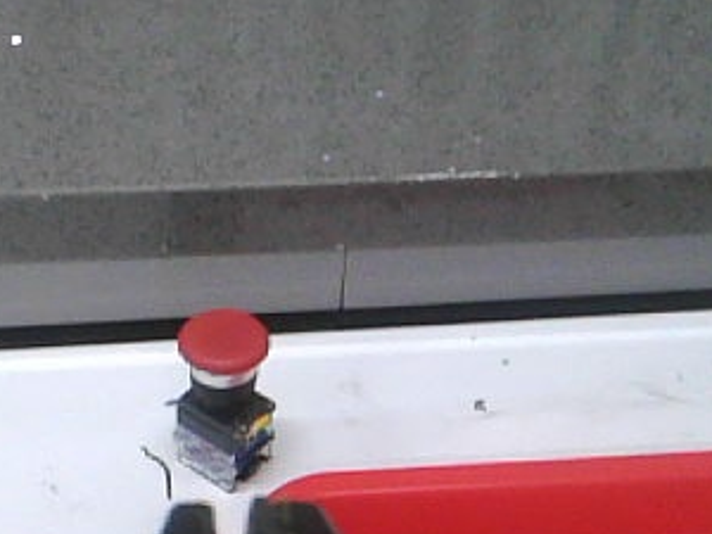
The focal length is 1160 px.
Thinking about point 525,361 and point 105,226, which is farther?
point 525,361

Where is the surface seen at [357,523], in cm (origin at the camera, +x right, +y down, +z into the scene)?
(0.1, 10.5, 47.2)

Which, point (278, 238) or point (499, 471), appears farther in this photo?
point (278, 238)

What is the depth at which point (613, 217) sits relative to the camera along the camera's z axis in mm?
573

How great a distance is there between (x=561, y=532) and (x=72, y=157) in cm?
27.5

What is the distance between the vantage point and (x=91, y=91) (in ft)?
1.921

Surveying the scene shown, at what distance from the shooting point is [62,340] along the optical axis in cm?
58.1

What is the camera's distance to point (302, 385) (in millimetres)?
564

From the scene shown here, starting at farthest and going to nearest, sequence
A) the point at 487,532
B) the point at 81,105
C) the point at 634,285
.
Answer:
1. the point at 634,285
2. the point at 81,105
3. the point at 487,532

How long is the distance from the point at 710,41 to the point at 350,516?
0.349 m

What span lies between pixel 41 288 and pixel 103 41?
0.493ft

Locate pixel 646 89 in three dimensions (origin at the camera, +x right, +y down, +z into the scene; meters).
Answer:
(0.147, -0.090, 0.616)

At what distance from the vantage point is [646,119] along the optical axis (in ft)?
1.938

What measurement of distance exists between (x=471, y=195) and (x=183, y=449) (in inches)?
6.98

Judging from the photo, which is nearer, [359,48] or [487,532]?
[487,532]

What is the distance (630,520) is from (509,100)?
0.221 metres

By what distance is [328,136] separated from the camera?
0.566 metres

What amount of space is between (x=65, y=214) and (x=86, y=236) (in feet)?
0.049

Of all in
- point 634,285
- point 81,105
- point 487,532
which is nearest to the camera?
point 487,532

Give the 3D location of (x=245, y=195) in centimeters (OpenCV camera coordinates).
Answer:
(-5.0, -3.3, 53.2)

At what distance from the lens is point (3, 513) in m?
0.487

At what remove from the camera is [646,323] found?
0.618 metres

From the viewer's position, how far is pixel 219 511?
496 millimetres
